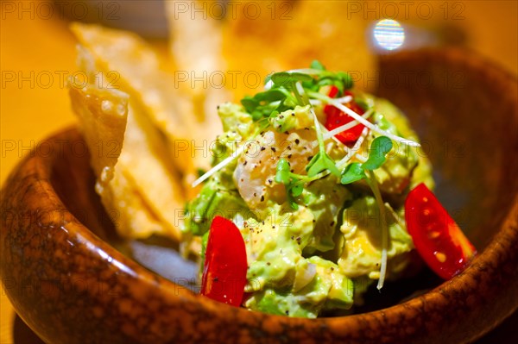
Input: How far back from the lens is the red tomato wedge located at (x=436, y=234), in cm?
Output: 27.3
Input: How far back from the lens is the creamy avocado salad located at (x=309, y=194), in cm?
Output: 26.4
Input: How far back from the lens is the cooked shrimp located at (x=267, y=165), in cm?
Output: 26.7
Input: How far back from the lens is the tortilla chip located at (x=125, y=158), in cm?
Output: 34.0
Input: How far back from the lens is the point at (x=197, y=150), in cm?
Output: 33.8
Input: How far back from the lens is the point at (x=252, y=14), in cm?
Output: 37.7
